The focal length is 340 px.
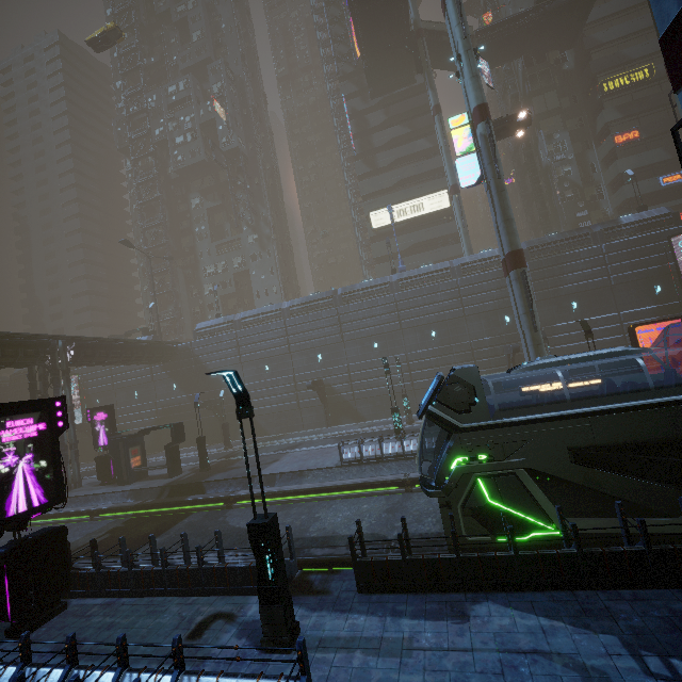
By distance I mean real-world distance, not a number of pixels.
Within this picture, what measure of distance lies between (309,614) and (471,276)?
98.6 feet

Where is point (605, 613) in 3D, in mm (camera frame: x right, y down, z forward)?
(4850, 4987, 6246)

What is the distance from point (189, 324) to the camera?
184 feet

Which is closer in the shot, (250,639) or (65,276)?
(250,639)

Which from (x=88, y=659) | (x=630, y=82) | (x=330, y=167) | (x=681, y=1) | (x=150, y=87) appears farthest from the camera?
(x=330, y=167)

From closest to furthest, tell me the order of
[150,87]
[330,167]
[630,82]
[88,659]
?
[88,659] < [630,82] < [150,87] < [330,167]

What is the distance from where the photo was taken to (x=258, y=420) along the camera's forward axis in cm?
3722

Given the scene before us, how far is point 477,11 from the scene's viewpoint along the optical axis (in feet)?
168

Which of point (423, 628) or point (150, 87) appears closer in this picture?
point (423, 628)

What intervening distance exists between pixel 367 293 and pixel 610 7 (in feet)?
141

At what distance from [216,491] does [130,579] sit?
38.5ft

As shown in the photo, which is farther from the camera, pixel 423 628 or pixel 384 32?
pixel 384 32

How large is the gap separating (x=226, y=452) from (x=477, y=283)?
91.8ft

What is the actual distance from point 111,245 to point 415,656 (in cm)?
8347

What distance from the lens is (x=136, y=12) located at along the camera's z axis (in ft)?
199

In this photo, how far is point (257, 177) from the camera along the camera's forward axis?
54.6 metres

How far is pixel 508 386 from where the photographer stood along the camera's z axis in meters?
10.9

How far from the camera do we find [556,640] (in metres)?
5.87

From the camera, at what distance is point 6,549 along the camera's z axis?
8.90m

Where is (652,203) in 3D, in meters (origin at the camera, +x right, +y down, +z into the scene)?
(33.68, -14.91, 36.84)

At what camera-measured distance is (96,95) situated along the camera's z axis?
74438 millimetres

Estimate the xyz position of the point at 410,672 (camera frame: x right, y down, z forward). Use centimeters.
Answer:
(118, 562, 577)

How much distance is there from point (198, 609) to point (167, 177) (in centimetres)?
6470
